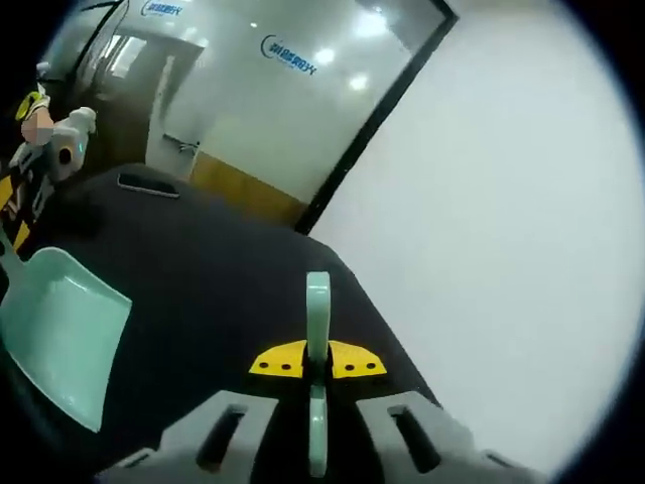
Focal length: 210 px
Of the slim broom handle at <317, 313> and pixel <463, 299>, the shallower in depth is the slim broom handle at <317, 313>.
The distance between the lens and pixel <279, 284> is 14.1 inches.
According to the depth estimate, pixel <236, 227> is 17.6 inches from the camera.
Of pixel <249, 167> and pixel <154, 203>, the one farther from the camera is pixel <249, 167>.
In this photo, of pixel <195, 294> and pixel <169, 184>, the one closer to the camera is pixel <195, 294>.
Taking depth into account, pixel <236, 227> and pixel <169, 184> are 8.3 inches apart.
